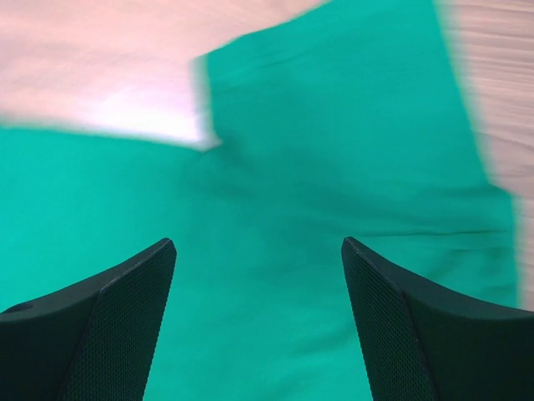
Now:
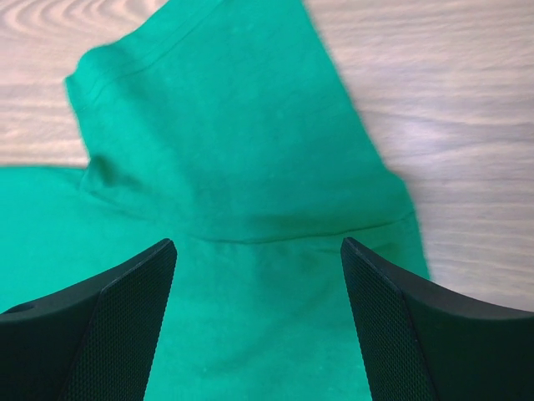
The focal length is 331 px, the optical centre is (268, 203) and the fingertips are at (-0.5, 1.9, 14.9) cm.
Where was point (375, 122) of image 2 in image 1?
[492, 144]
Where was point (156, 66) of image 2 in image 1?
[300, 59]
